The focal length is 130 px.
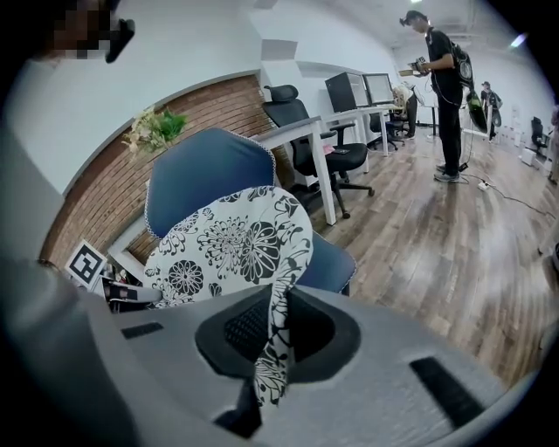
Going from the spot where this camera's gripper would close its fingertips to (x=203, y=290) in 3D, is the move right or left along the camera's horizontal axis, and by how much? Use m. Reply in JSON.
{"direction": "left", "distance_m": 0.137}

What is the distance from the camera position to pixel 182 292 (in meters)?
0.21

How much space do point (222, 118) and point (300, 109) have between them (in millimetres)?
732

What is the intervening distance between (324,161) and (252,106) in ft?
3.33

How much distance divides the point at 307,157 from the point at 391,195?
2.749 ft

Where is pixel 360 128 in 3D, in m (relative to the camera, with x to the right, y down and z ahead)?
(0.892, -1.014, 1.170)

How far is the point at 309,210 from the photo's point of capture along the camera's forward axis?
124.5 centimetres

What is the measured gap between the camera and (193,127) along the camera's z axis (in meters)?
0.90

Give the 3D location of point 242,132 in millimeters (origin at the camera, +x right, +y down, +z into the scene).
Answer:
(-372, -854, 1129)

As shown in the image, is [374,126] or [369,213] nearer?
[369,213]

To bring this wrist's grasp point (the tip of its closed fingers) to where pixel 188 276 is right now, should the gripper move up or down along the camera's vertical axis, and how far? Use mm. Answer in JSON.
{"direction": "down", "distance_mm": 60}

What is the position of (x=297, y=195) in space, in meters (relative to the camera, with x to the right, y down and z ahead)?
(0.205, -0.284, 1.572)

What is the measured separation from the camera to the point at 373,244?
74.7 cm

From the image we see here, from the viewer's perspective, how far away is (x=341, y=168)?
85.1cm

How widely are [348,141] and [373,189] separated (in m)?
1.16

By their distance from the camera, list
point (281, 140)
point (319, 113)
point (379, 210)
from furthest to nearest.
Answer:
1. point (319, 113)
2. point (379, 210)
3. point (281, 140)

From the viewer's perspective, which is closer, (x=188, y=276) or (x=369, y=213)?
(x=188, y=276)

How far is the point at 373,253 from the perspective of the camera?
70.8cm

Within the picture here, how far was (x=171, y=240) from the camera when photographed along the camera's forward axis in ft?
0.78

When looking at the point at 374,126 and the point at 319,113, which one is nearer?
the point at 319,113

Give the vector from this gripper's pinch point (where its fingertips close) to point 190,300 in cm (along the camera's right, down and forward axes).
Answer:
(-16.9, 10.7, 9.9)

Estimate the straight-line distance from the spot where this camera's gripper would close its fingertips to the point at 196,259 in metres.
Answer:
0.20

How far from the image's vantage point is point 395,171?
120.5 centimetres

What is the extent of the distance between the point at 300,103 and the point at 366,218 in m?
1.22

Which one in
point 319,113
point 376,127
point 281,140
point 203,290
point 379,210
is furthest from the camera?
point 376,127

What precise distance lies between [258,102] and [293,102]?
1.252 ft

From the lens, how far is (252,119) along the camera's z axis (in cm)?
112.5
